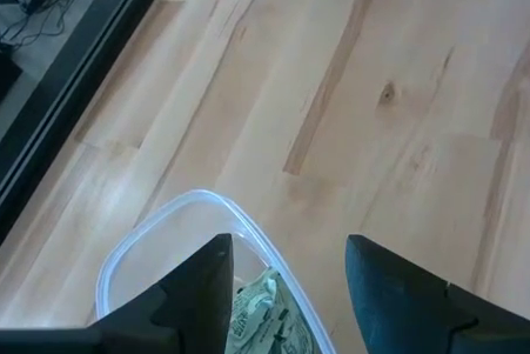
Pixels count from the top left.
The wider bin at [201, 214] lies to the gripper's left.
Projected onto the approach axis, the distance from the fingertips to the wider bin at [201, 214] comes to 0.136m.
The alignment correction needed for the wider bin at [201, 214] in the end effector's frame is 0.047m to the left and 0.050m down.
